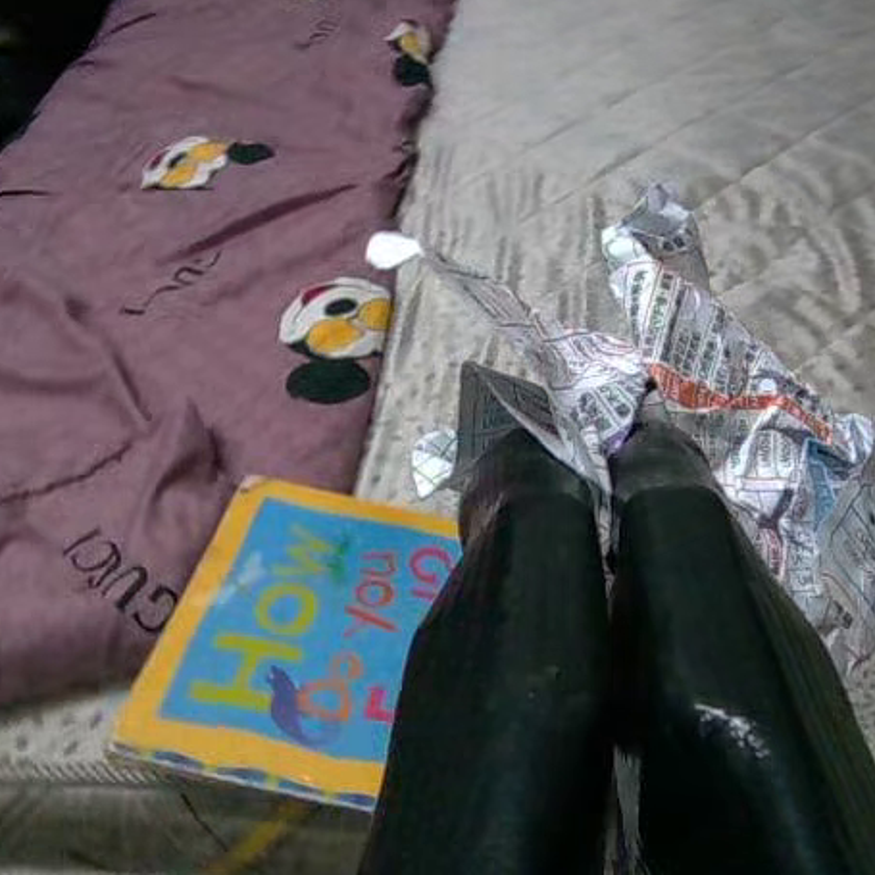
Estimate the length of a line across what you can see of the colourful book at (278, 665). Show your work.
Physical size ≈ 16.4 cm
Endpoints: (239, 782), (337, 495)
Size in the image = sqrt((337 - 239)^2 + (782 - 495)^2) = 303 px
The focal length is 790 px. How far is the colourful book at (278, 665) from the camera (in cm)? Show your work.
Distance from the camera = focal length * physical size / size in the image = 790 * 16.4 / 303 = 42.8 cm
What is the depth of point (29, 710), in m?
0.426
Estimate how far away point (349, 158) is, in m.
0.764
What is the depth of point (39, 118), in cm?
89.6
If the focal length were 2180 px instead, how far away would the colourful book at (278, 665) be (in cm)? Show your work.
Distance from the camera = focal length * physical size / size in the image = 2180 * 16.4 / 303 = 118.0 cm
